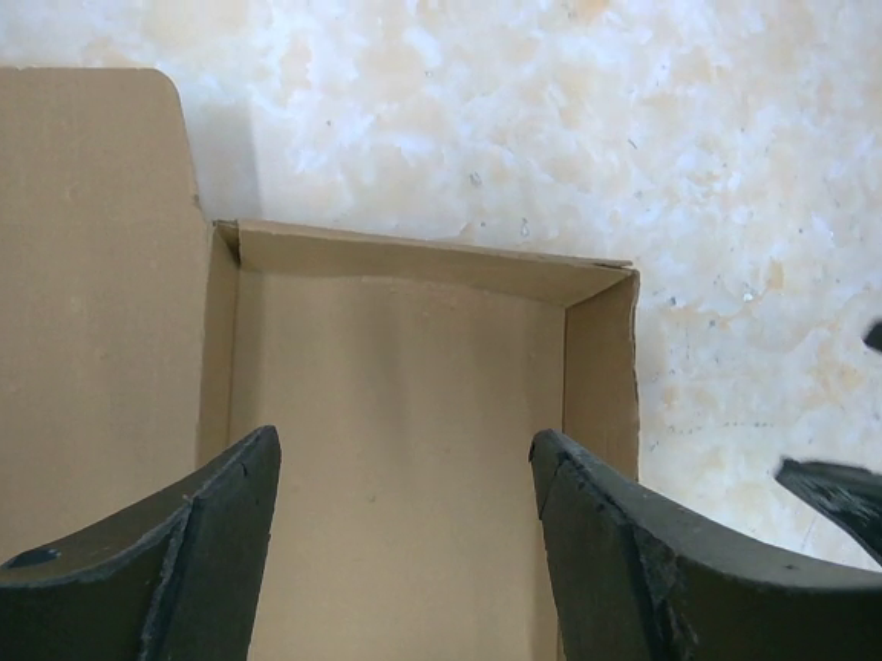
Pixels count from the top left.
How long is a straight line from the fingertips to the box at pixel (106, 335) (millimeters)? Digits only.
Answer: 168
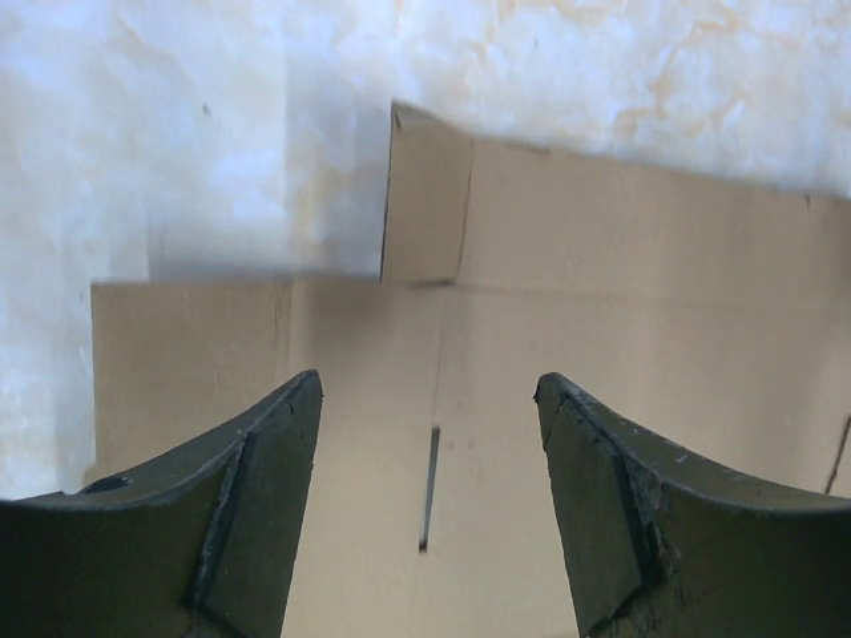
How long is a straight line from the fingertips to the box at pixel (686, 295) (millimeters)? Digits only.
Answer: 171
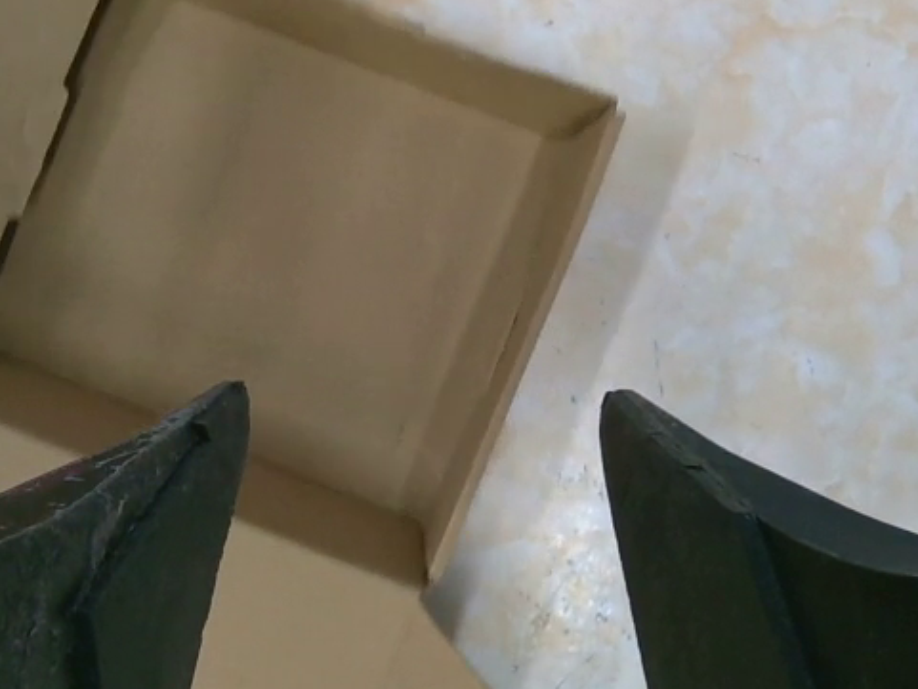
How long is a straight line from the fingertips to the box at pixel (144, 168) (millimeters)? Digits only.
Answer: 235
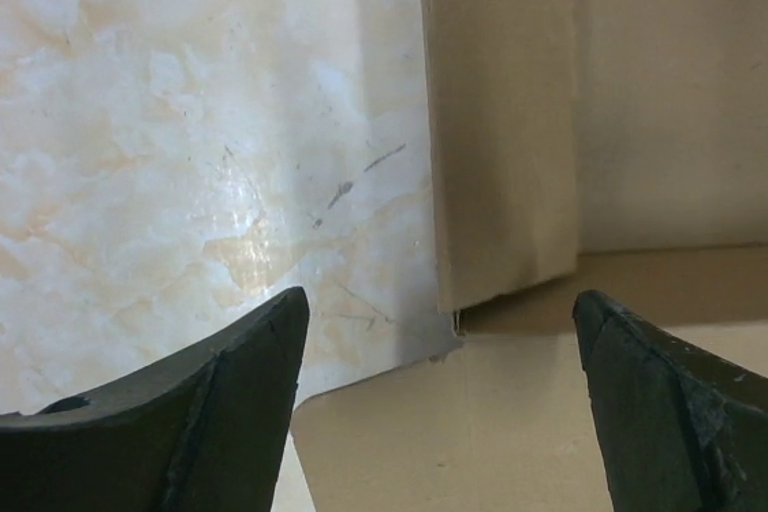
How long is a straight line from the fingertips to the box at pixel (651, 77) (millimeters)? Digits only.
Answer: 123
